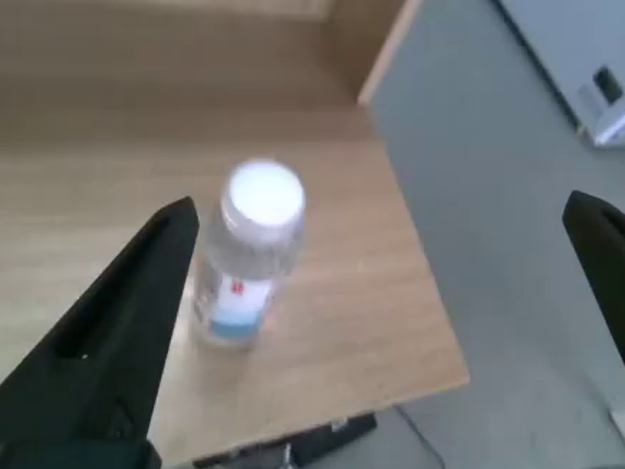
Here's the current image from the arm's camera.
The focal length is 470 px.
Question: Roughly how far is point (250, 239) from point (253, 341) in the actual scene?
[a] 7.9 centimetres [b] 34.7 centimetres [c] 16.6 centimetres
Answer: [c]

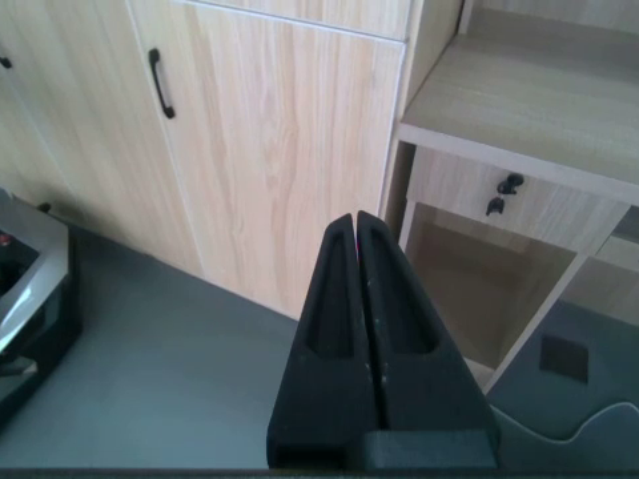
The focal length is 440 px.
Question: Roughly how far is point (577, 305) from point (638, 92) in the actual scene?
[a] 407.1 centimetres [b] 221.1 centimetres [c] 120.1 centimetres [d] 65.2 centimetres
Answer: [d]

